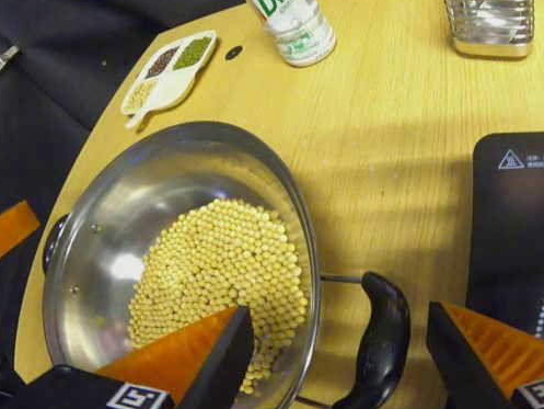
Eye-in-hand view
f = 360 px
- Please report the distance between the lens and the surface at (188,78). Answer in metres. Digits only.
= 0.439
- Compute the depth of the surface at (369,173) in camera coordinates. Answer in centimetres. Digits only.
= 26.2
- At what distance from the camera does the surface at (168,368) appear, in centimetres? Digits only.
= 10.4
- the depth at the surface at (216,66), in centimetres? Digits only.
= 45.7
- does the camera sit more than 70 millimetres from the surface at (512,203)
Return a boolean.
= true
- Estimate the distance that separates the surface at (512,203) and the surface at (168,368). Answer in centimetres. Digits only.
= 17.5
